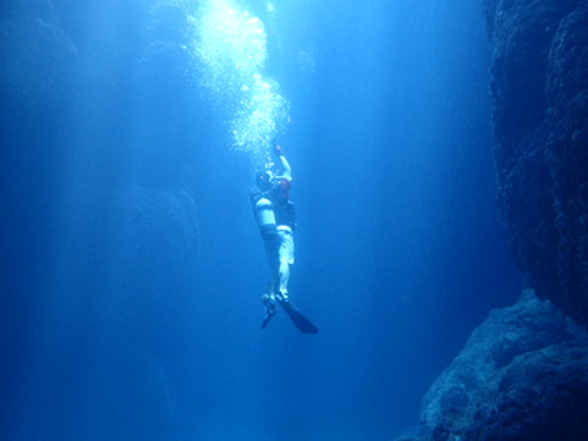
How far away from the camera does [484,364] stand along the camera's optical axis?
33.0ft

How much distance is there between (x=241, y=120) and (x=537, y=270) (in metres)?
16.0

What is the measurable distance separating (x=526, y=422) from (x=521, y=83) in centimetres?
412

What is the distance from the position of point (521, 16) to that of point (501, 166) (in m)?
2.02

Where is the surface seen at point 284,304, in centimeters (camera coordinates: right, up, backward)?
(-15, -140, -727)

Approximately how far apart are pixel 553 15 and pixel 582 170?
234cm

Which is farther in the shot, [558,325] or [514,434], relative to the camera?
[558,325]

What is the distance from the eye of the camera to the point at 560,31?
4.54 meters

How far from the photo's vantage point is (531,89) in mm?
5449

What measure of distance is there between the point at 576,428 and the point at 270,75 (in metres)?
19.9

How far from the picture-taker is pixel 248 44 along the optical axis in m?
18.2

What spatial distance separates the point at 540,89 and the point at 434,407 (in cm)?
825

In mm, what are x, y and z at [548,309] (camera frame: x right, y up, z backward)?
(5133, -1791, -8439)

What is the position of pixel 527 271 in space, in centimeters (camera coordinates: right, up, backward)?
(332, -72, -595)

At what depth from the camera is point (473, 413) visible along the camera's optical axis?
4.90 meters

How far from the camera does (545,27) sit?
5.12 metres

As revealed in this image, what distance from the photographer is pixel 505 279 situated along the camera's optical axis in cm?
1797

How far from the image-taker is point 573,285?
4.77 metres

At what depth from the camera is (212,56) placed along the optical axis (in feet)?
50.3
